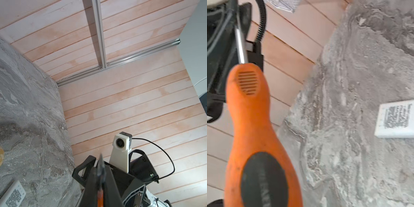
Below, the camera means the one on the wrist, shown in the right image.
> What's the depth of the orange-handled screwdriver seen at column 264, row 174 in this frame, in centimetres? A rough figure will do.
11
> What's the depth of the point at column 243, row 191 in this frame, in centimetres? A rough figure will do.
10
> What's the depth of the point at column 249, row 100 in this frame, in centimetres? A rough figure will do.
13
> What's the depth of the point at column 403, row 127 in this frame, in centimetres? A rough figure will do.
36
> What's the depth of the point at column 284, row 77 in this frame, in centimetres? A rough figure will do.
74
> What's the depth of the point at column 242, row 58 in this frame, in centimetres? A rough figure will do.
17
